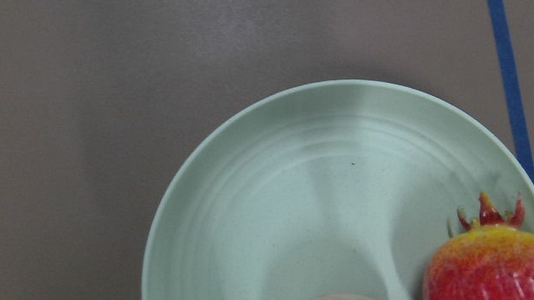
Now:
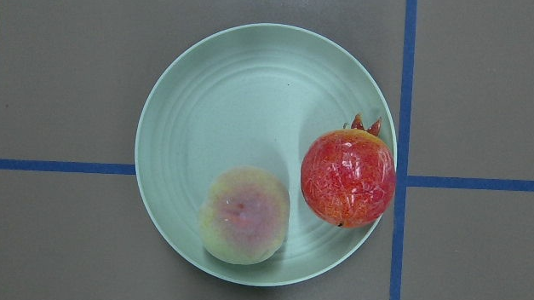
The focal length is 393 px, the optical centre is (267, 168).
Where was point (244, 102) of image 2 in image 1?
[294, 205]
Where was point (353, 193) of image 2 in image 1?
out of view
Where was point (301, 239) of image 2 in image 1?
out of view
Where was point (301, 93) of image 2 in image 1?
[374, 171]
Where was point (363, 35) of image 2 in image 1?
[441, 66]
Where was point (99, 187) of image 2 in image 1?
out of view
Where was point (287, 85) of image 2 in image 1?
[352, 165]
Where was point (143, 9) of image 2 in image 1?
[102, 97]
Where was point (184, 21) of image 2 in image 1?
[171, 102]
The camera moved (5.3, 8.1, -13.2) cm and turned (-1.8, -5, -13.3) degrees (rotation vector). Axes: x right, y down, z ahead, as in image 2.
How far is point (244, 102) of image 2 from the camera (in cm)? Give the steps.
In image 1: (294, 205)
Lens distortion: small
Without the rotation = (294, 205) rotated by (1.8, 5, 13.3) degrees = (320, 202)
Parallax in y = 202 - 102 = 100 px
Pixels from centre = 202 - 168 = 34 px
Depth = (focal length * move down - pixels from centre * move ahead) / parallax = (393 * 8.1 - 34 * (-13.2)) / 100 = (3183.3 - (-448.8)) / 100 = 3632.1 / 100 = 36.3 cm
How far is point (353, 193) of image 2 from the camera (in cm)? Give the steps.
In image 1: out of view, so can't triangulate
Depth by eye ≈ 29.4 cm
